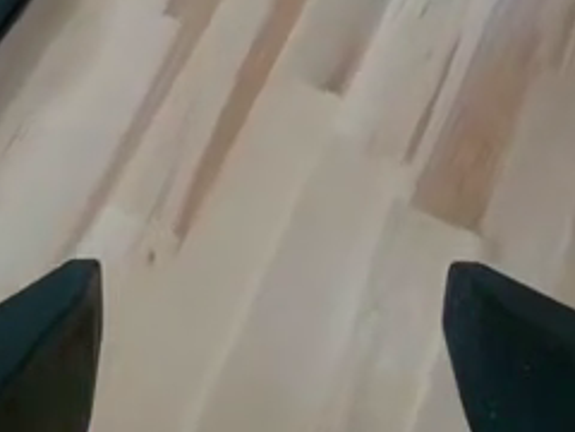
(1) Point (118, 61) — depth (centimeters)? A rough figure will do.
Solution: 42 centimeters
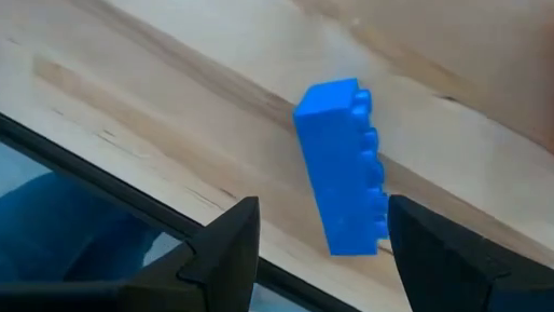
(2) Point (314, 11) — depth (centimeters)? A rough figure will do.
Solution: 13 centimeters
